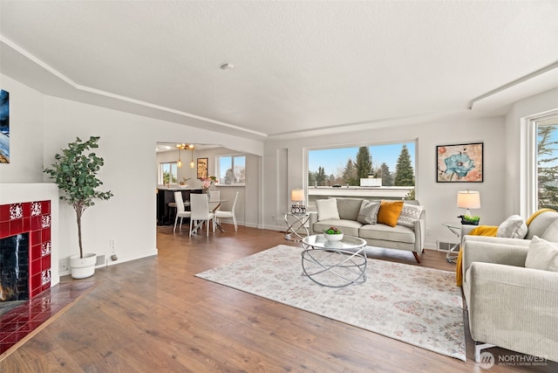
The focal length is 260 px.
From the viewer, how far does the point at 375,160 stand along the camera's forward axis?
5750mm

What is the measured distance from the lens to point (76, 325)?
2.22m

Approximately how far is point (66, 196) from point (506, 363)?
4.71m

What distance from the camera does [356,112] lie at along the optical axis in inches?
169

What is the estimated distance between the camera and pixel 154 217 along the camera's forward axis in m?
4.45

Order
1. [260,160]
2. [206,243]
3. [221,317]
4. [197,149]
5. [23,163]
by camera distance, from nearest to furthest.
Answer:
[221,317], [23,163], [206,243], [260,160], [197,149]

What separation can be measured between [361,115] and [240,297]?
348 centimetres

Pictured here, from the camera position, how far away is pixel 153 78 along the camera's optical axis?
284 centimetres

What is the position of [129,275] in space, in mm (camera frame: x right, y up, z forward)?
(-1950, -1160, 3408)

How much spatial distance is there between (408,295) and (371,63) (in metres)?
2.41

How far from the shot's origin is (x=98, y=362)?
69.4 inches

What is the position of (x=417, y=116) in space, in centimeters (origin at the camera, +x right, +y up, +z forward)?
(237, 120, 448)

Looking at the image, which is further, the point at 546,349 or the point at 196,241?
the point at 196,241

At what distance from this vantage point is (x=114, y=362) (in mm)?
1747

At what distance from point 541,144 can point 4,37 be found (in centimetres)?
573

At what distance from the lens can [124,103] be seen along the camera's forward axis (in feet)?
11.7

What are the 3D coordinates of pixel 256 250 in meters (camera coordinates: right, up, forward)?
(-0.40, -1.15, 4.73)

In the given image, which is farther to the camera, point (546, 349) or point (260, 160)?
point (260, 160)

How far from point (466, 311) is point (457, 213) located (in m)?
2.75

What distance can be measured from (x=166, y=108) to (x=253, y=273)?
8.96 ft

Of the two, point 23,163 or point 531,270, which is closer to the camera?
point 531,270

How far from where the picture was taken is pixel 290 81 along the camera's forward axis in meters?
3.00

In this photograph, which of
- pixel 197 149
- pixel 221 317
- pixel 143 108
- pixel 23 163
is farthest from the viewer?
pixel 197 149
